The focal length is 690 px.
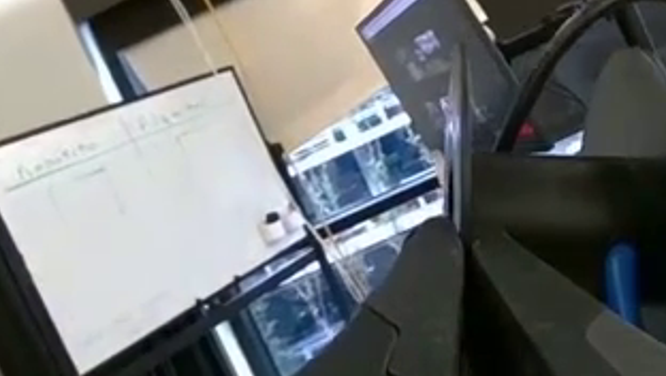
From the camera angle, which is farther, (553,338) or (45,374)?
(45,374)

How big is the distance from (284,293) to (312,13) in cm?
141.1

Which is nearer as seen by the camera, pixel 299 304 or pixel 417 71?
pixel 417 71

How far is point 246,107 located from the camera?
11.253ft

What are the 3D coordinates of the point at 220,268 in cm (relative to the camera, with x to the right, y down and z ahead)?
(-48.7, 34.7, 315.0)

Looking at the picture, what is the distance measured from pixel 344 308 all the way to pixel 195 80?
1.354m

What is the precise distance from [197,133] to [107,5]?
0.852 metres

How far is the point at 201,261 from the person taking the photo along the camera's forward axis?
308.9 cm

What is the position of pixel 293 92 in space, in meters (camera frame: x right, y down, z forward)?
(-0.192, -0.483, 3.480)

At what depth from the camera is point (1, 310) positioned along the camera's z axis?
0.610 metres

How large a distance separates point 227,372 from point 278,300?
0.480 m

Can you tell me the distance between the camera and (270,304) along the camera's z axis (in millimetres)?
3576

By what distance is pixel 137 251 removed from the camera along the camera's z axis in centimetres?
290.6

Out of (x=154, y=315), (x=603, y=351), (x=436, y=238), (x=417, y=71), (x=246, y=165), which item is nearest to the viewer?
(x=603, y=351)

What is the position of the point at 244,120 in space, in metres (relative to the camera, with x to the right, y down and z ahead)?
(-0.424, -0.333, 3.399)

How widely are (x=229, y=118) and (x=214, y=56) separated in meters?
0.370

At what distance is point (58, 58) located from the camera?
327.6 cm

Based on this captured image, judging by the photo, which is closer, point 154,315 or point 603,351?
point 603,351

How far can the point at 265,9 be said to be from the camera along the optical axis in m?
3.433

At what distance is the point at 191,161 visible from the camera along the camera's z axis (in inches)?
124.25

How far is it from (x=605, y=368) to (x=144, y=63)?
3668 mm

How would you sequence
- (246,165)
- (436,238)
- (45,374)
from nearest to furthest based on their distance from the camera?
(436,238) < (45,374) < (246,165)

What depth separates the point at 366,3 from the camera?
3387mm
